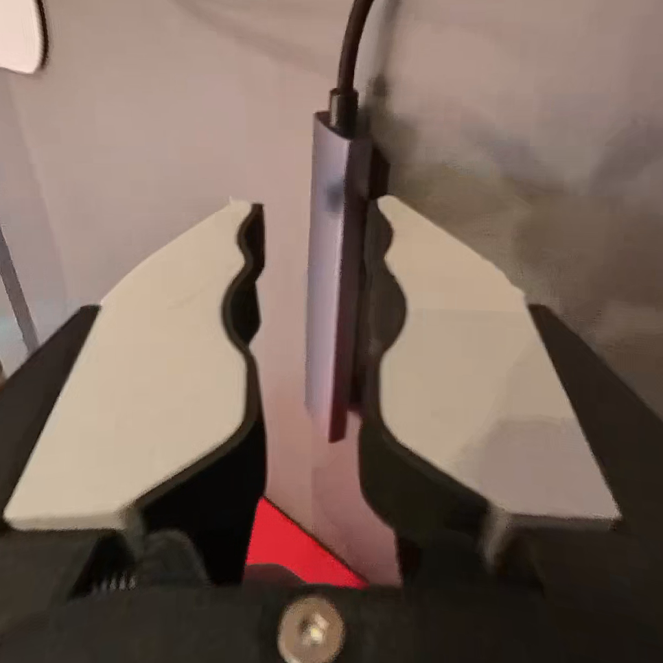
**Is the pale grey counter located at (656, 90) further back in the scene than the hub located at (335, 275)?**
No

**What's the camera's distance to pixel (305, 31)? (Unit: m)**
Close to 0.130m.

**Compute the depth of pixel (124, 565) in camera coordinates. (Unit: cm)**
Around 6.8cm.

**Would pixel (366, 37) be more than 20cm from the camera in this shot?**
No

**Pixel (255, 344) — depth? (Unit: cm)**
22.0cm from the camera.

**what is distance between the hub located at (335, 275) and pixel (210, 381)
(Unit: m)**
The distance is about 0.069m.

